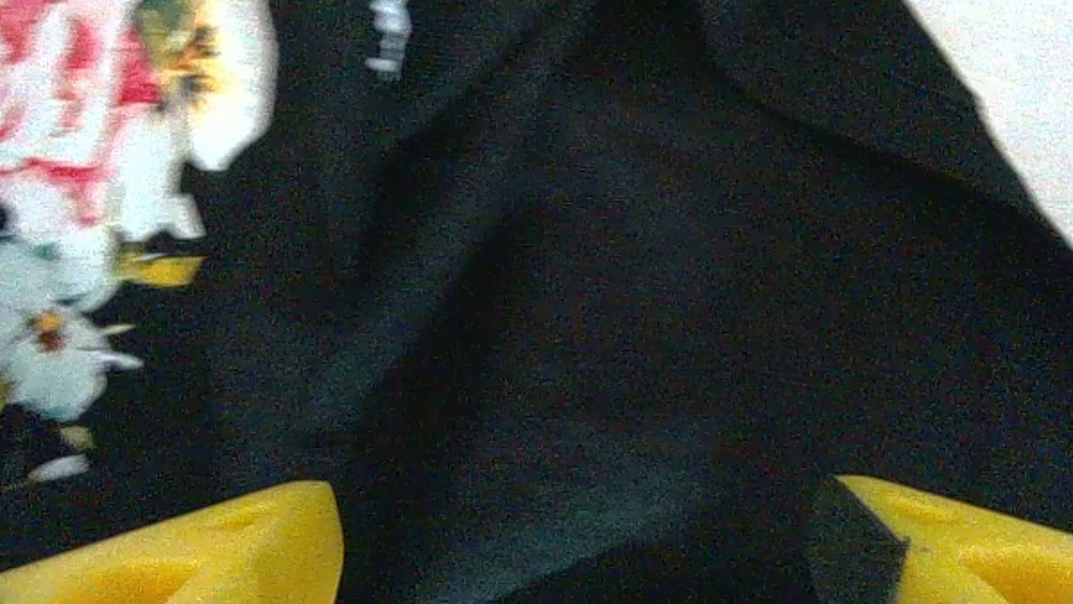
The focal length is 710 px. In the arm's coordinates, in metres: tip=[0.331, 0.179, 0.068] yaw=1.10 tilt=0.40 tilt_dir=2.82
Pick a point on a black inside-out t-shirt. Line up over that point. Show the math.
Black inside-out t-shirt: at (609, 303)
Spot straight below the gripper: (588, 424)
Offset right in the image ≈ 0.004 m
Offset up in the image ≈ 0.023 m
Image right, in the arm's axes = (cos(yaw), sin(yaw)) = (cos(1.10), sin(1.10)) = (0.454, 0.891)
Image up, in the arm's axes = (-sin(yaw), cos(yaw)) = (-0.891, 0.454)
Move = offset right * image right + offset up * image up = 0.004 * (0.454, 0.891) + 0.023 * (-0.891, 0.454) = (-0.019, 0.014) m
Goal = tip + move = (0.331, 0.179) + (-0.019, 0.014) = (0.312, 0.193) m
Distance to move = sqrt((-0.019)^2 + 0.014^2) = 0.024 m
Lined up already (within 0.02 m)? 0.024 >= 0.02, so no
